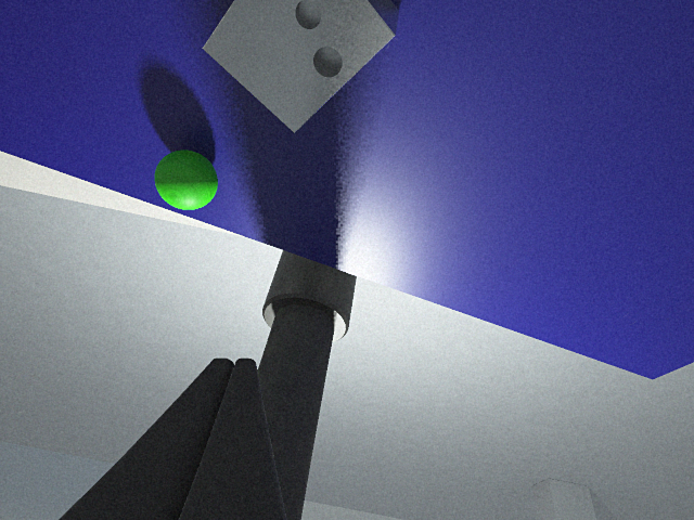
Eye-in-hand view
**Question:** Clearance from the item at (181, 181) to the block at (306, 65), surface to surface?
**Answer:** Around 78 mm.

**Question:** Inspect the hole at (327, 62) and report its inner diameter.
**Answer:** Around 14 mm.

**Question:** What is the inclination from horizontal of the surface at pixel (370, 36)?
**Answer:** Around 0 degrees.

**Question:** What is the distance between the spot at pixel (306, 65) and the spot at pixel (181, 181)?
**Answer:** Around 120 mm.

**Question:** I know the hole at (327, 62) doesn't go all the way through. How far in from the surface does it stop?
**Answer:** Around 11 mm.

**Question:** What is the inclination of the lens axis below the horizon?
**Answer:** Around 43 degrees.

